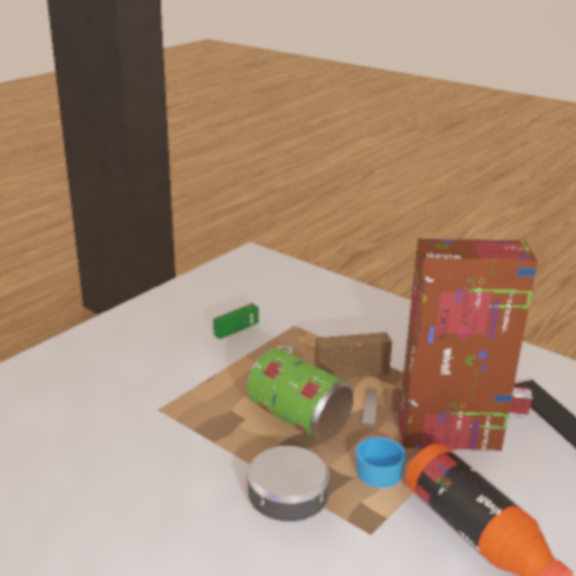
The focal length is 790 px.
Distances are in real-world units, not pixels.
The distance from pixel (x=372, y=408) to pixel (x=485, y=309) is 0.213 m.
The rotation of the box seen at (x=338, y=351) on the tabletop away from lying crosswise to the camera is 11°.
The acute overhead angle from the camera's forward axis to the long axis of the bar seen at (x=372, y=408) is 9°.
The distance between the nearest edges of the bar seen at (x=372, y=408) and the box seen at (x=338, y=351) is 0.035 m.
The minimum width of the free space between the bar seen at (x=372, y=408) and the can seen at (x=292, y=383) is 0.019 m.
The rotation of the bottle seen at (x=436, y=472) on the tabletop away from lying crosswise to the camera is 58°.
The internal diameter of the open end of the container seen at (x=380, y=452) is 0.047 m.
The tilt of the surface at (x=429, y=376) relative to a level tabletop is 90°.
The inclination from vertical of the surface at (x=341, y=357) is 0°.
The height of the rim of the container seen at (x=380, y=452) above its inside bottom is 0.023 m.
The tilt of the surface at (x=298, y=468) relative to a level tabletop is 0°.
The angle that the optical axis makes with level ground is 28°.
